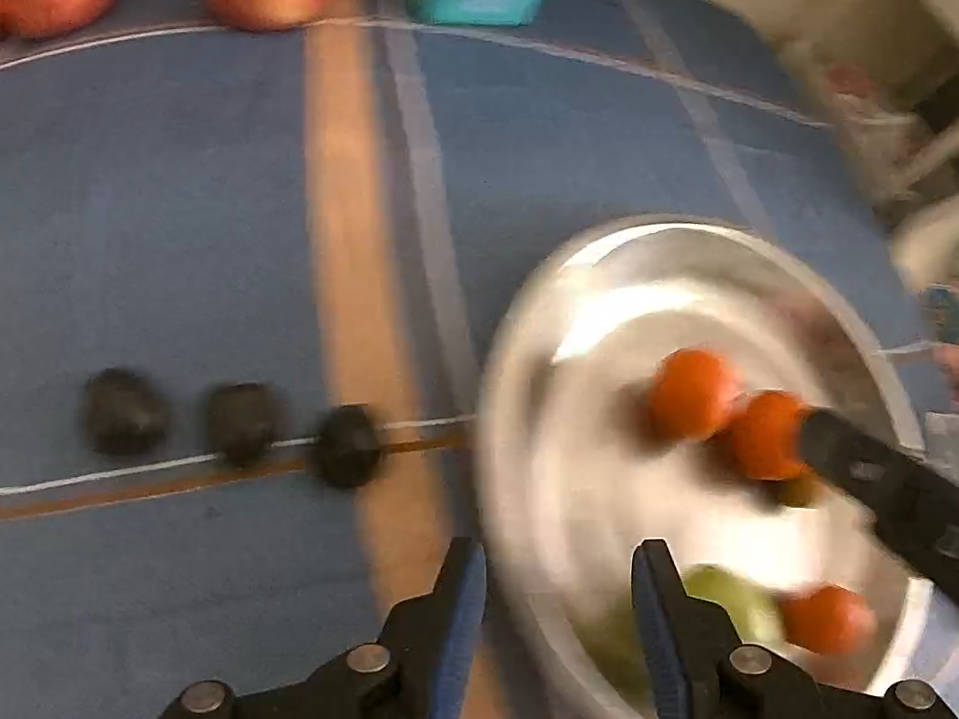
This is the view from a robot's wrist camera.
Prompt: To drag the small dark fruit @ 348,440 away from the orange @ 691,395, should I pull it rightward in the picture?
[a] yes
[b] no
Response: b

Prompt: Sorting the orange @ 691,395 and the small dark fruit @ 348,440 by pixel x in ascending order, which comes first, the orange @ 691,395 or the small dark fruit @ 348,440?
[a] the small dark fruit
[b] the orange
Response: a

